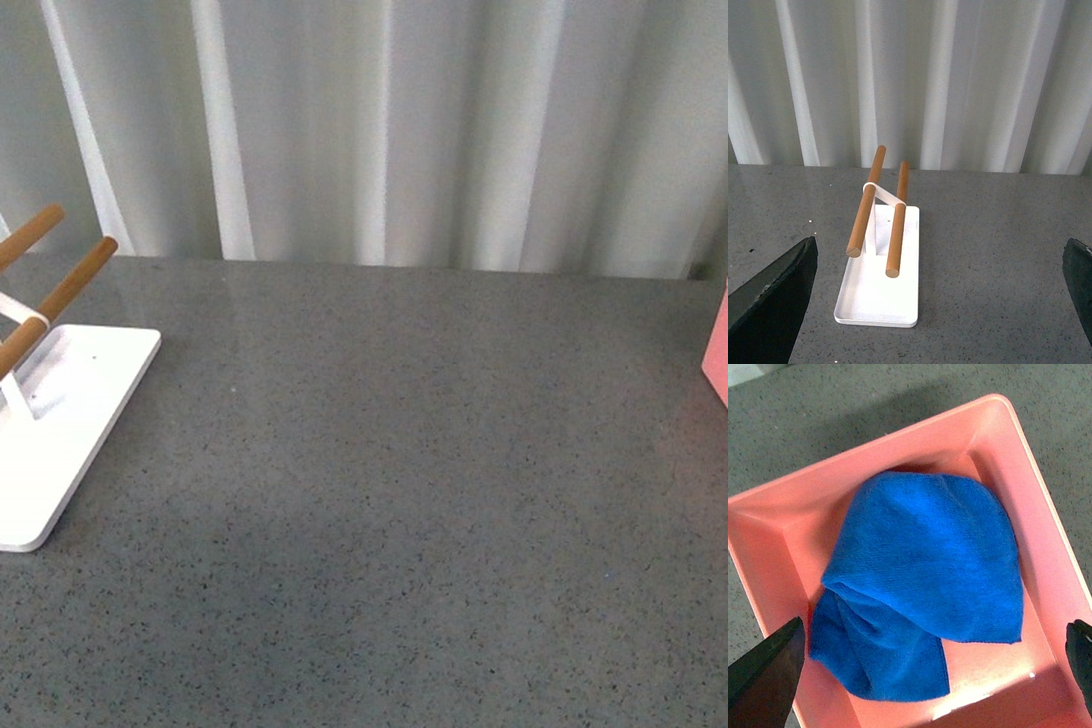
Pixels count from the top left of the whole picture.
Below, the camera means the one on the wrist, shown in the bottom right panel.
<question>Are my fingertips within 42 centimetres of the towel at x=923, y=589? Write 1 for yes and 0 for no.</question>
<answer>1</answer>
